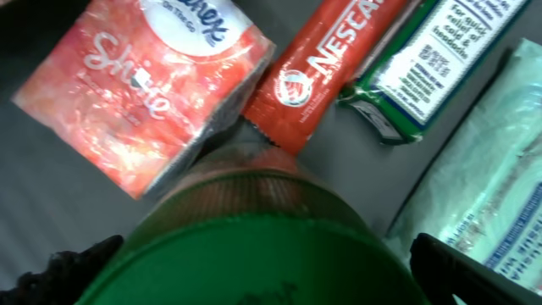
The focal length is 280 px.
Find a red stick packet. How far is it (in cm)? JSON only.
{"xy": [341, 33], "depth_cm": 10.9}
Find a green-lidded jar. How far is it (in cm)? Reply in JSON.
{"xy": [251, 229], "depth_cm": 4.9}
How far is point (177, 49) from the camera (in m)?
0.09
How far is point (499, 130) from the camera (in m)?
0.11
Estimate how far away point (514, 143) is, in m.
0.11
